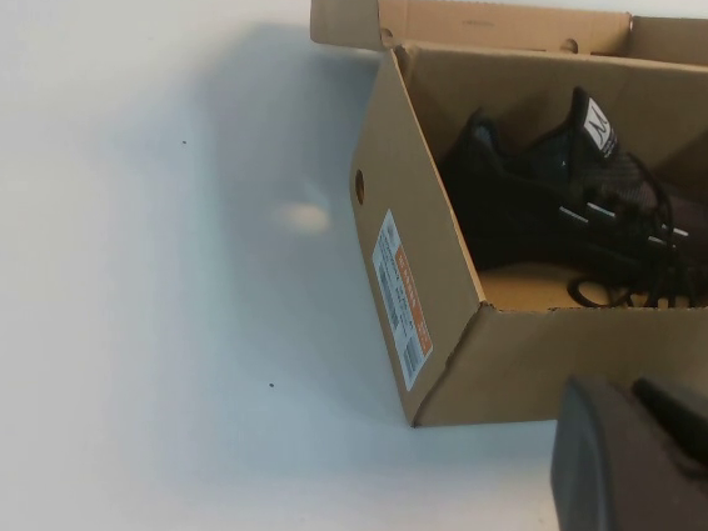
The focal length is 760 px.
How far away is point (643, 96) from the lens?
1.843 feet

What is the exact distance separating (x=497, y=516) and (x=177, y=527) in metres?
0.176

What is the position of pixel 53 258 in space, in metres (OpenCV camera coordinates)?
(-0.190, -0.005, 0.476)

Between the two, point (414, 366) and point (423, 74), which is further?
point (423, 74)

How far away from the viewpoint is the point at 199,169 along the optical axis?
1.820 feet

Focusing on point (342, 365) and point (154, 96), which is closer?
point (342, 365)

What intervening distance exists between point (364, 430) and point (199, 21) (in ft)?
1.348

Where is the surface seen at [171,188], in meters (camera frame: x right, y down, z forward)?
(-0.129, -0.055, 0.537)

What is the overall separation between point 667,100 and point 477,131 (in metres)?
0.170

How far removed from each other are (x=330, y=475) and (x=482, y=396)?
0.096 metres

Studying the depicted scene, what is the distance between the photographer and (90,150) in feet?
1.781

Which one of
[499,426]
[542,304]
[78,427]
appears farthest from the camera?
[542,304]

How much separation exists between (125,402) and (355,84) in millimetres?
360

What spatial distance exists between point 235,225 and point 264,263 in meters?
0.038

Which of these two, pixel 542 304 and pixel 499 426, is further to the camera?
pixel 542 304

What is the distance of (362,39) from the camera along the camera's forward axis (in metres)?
0.531

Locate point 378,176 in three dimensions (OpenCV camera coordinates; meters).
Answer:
(0.016, -0.059, 0.503)

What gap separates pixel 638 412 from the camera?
0.098 metres

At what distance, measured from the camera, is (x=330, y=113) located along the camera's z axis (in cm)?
63.0

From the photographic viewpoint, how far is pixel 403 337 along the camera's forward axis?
455 mm

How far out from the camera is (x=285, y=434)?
1.418 feet

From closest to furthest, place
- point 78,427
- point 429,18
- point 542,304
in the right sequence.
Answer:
point 78,427
point 542,304
point 429,18

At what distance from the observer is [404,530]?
1.351ft
